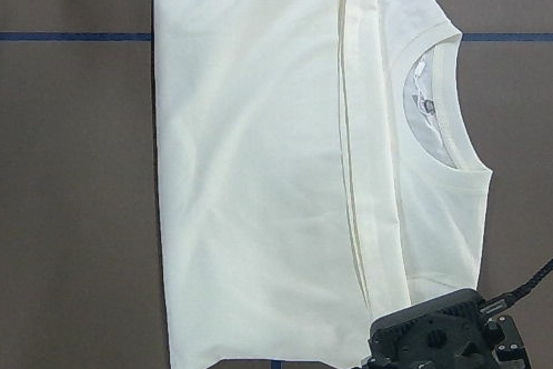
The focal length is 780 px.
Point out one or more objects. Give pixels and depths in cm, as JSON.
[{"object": "cream long-sleeve cat shirt", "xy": [323, 185], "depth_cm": 82.6}]
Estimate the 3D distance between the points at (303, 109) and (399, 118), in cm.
10.6
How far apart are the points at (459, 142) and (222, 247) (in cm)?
28.1
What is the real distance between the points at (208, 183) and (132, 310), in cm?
14.9
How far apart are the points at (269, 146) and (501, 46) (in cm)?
29.4
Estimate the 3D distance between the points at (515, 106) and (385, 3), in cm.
19.0
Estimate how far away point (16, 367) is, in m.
0.766
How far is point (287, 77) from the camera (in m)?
0.866
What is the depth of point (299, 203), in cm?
82.0
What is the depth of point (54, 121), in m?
0.860
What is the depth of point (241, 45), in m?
0.881
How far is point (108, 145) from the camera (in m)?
0.854
